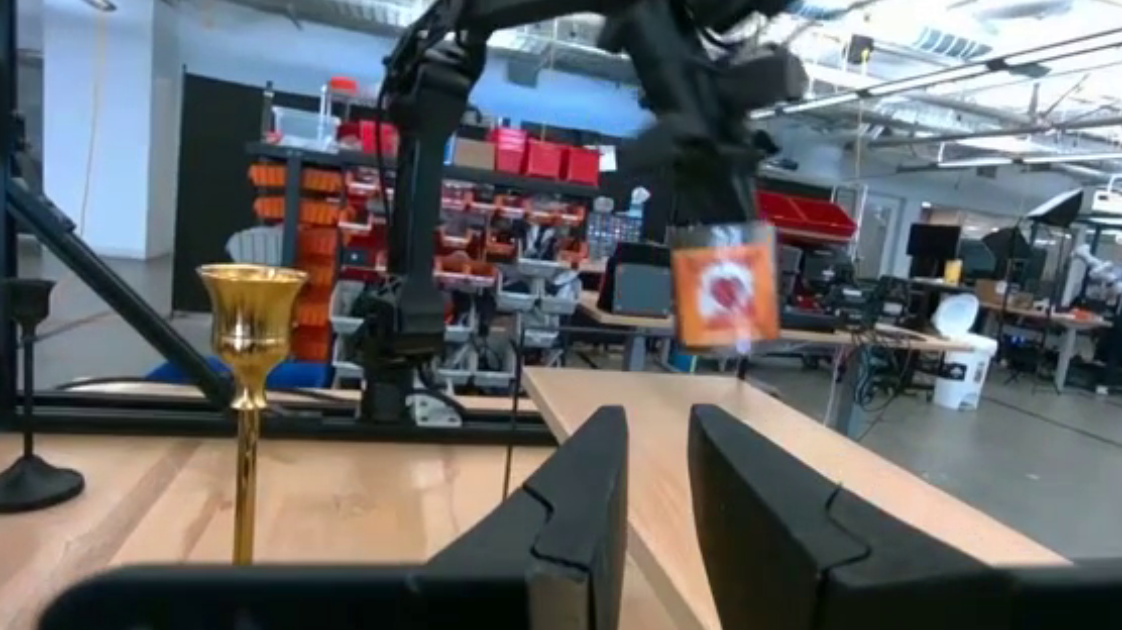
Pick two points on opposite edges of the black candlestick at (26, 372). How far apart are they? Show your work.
Physical size ≈ 17.5 cm
Edge pixels: (26, 279), (26, 509)
Size in the image = 509 - 279 = 230 px
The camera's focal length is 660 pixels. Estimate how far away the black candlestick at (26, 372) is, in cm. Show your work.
Depth = focal length × physical size / size in the image = 660 × 17.5 / 230 = 50.2 cm
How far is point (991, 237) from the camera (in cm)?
474.8
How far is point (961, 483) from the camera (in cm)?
307.1
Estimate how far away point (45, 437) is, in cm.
62.2
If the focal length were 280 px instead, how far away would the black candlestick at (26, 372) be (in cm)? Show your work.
Depth = focal length × physical size / size in the image = 280 × 17.5 / 230 = 21.3 cm
